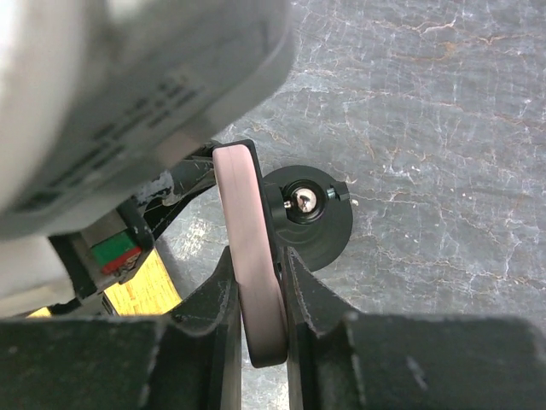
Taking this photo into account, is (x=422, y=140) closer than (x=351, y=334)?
No

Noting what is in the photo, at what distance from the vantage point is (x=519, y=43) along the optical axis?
37.9 centimetres

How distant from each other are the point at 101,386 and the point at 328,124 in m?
0.367

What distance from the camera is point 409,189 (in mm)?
358

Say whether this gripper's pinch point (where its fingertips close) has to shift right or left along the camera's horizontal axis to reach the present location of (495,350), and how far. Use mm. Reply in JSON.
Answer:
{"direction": "right", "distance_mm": 24}

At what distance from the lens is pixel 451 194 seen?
1.168 ft

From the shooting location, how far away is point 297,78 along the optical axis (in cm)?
38.1

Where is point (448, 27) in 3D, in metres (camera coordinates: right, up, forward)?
(0.206, 0.207, 0.385)

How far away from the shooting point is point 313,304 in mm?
83

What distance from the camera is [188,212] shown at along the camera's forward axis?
0.362 meters

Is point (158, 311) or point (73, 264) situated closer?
point (73, 264)

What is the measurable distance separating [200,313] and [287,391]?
0.994 ft

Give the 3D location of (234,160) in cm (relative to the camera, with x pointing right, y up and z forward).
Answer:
(-1.2, 1.4, 10.5)

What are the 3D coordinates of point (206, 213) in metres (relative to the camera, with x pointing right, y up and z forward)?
(-0.070, -0.008, 0.362)

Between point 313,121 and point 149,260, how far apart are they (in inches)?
8.99

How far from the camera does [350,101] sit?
0.375 metres

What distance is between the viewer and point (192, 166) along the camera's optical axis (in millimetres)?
135

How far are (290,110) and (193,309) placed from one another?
32.7cm

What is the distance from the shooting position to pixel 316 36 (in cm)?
38.8

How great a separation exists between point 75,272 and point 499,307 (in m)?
0.395

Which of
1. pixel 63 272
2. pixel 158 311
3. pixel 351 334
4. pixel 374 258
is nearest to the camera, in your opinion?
pixel 351 334

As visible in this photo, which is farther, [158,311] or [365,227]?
[365,227]

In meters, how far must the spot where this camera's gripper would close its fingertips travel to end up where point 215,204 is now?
0.224

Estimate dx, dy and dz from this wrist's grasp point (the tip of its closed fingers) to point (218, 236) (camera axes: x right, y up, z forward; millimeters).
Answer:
(-55, -12, 209)

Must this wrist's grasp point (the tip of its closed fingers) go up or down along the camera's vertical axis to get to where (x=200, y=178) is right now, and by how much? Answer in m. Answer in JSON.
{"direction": "up", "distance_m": 0.032}

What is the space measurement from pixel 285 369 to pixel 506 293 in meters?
0.239

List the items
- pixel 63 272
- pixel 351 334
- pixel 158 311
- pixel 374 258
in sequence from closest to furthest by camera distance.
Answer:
pixel 351 334, pixel 63 272, pixel 158 311, pixel 374 258
